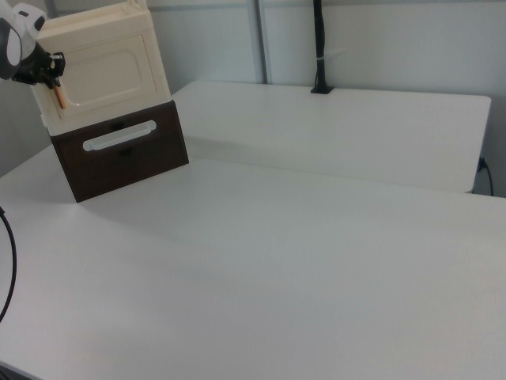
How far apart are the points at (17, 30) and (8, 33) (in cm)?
7.8
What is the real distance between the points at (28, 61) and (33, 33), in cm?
6.4
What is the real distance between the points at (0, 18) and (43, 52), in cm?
17.6
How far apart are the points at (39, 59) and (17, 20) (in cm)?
11.0
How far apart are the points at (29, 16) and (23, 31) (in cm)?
5.2
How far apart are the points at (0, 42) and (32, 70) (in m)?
0.19
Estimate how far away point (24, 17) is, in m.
1.01
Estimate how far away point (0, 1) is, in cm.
90.8
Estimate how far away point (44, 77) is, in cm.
117.9
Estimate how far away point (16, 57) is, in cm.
92.6
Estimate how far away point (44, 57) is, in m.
1.09
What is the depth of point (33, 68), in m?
1.07
